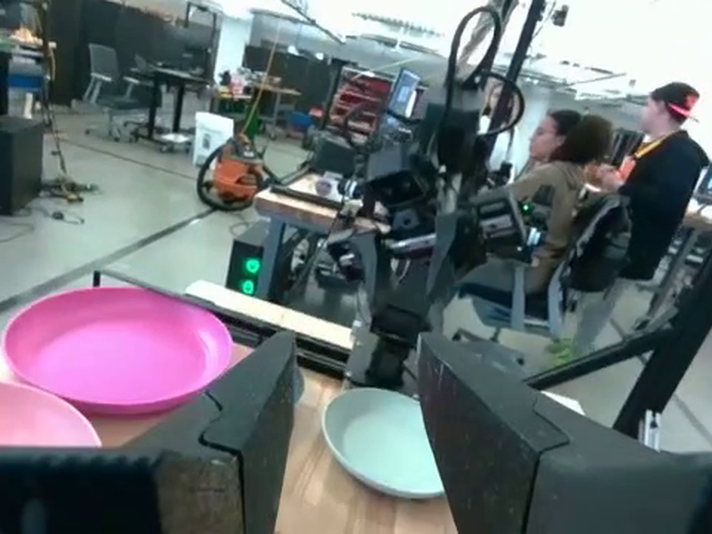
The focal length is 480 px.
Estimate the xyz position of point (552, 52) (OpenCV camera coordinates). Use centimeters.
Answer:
(185.0, -202.7, 468.3)

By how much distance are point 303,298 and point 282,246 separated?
760 millimetres

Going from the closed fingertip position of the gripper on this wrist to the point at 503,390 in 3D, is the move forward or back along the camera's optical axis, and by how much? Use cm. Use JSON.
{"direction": "back", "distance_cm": 3.2}

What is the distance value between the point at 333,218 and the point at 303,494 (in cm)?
128.9

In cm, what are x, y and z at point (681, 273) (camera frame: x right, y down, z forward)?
(241.8, 5.1, 374.6)

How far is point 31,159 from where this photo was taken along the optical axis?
3230 mm

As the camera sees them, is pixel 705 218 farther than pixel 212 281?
Yes

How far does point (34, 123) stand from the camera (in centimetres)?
319.8

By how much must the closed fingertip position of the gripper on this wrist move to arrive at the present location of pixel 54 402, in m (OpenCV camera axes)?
(-0.218, 0.077, 0.215)

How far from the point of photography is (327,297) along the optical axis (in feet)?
9.307

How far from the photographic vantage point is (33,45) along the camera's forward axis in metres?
3.869

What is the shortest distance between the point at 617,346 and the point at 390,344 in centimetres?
31.9

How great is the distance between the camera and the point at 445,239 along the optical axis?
0.423 meters

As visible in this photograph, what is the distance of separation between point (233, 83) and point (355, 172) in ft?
11.782

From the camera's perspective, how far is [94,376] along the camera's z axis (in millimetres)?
391

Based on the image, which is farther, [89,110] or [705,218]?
[89,110]

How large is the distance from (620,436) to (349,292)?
287.9 cm

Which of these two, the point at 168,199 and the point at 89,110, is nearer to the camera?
the point at 168,199

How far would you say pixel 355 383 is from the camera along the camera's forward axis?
2.497 feet

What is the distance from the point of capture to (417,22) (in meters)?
4.697

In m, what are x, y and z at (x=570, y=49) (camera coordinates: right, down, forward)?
(1.994, -2.031, 4.638)

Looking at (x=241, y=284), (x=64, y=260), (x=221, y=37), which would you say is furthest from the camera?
(x=221, y=37)

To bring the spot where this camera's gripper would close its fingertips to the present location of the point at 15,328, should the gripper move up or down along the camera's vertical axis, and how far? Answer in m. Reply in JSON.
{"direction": "down", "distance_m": 0.033}

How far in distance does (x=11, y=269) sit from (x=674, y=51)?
531.7 centimetres

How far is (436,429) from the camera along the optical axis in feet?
0.304

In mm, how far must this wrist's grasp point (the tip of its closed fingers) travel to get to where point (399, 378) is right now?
687

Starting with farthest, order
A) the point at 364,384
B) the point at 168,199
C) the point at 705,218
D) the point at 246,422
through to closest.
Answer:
the point at 168,199 > the point at 705,218 > the point at 364,384 > the point at 246,422
